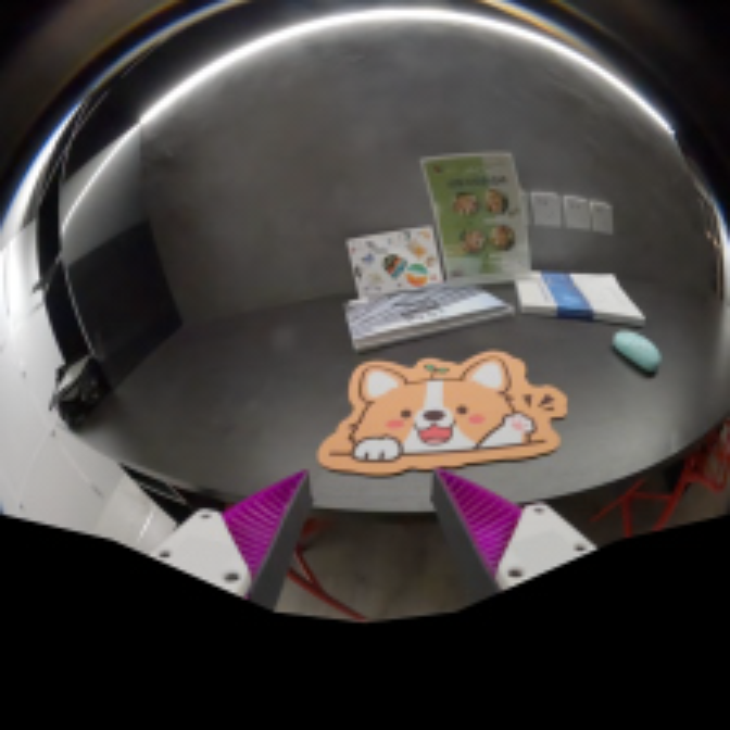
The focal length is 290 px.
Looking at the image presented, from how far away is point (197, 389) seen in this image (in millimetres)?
474

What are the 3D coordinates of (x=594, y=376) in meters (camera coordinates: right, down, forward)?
(0.310, 0.016, 0.291)

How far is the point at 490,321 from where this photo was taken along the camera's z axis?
1.556 ft

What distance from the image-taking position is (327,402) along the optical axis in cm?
36.9

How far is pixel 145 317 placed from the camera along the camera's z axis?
0.77 m

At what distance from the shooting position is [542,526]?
0.248 ft

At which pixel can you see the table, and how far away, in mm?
(229,376), 490 mm

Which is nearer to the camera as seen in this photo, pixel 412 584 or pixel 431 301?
pixel 431 301

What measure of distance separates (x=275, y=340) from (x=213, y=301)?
1.410 ft

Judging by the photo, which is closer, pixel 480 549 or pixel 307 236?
pixel 480 549

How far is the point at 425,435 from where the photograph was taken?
11.19 inches

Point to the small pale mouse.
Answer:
[637,350]

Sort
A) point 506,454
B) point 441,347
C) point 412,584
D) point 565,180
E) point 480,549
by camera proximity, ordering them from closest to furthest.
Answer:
1. point 480,549
2. point 506,454
3. point 441,347
4. point 565,180
5. point 412,584

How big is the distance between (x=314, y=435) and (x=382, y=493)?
0.380 feet

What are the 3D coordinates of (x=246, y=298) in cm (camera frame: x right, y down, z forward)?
(-36.8, -20.3, 80.9)

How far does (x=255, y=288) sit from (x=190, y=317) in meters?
0.33

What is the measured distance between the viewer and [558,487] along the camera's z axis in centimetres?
19.1

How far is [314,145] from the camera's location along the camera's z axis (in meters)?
0.55

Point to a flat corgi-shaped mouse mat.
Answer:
(438, 412)

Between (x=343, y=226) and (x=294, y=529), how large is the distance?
0.69 meters
